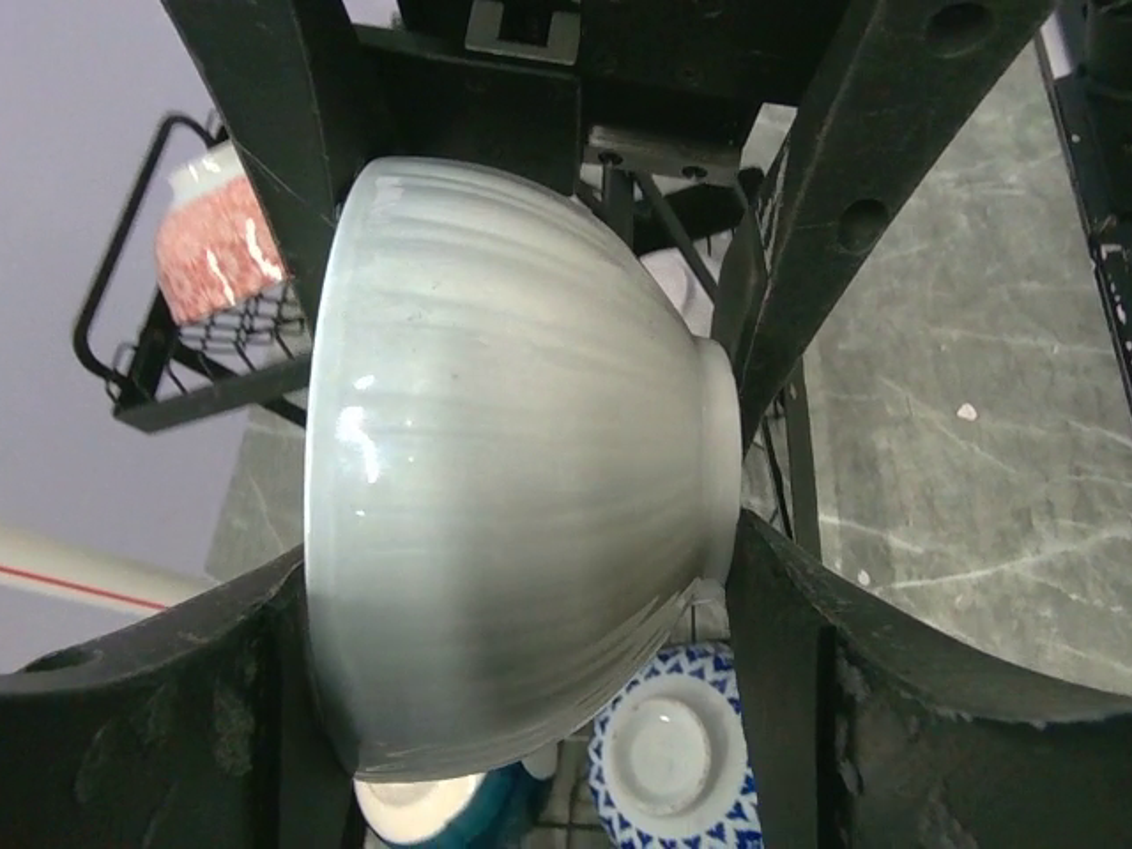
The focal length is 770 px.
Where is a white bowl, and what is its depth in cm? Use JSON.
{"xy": [522, 432], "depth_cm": 10.2}
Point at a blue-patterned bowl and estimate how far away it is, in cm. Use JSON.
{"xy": [667, 752], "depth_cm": 33.6}
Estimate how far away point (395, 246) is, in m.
0.106
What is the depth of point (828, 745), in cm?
8.3
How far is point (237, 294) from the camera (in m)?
0.333
